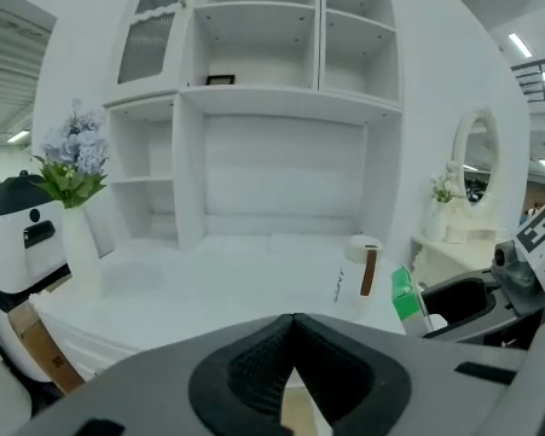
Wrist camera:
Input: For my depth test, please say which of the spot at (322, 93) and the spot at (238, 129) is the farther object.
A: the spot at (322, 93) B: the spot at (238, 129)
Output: B: the spot at (238, 129)
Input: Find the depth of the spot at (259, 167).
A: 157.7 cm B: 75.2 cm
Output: B: 75.2 cm
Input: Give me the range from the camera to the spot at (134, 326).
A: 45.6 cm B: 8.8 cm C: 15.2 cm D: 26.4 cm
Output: D: 26.4 cm
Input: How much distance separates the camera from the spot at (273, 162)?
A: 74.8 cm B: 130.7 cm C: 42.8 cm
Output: A: 74.8 cm
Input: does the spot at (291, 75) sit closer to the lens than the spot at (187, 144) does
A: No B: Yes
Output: A: No
